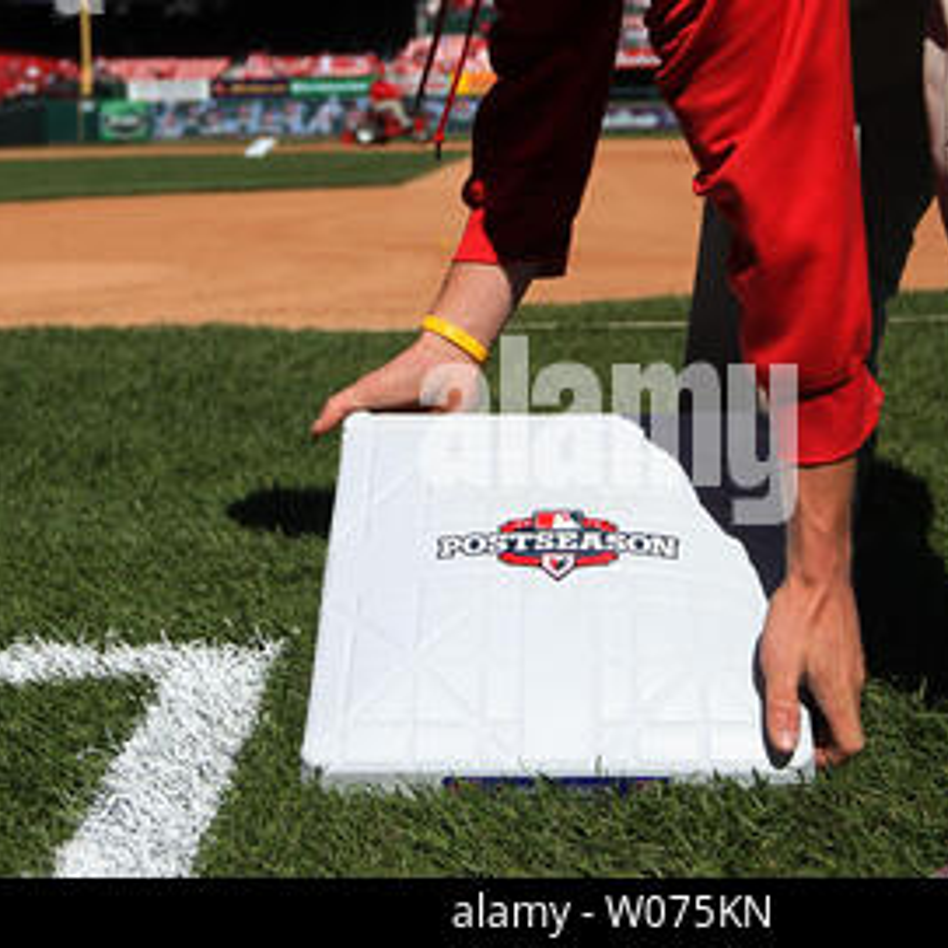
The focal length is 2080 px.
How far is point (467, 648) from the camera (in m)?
1.642
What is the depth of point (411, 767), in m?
1.569
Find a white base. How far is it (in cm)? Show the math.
Location: (529, 624)
Opposite edges: (327, 568), (806, 715)
Size in the image = sqrt((806 - 327)**2 + (715 - 568)**2) = 501 px
True size ~ 40.2 cm
Depth = focal length * true size / size in the image = 2080 * 40.2 / 501 = 166.9 cm
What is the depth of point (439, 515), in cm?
178.7
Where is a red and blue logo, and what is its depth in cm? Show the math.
Location: (557, 543)
Opposite edges: (439, 543), (676, 543)
Size in the image = 676 - 439 = 237 px
True size ~ 20.0 cm
Depth = focal length * true size / size in the image = 2080 * 20.0 / 237 = 175.5 cm
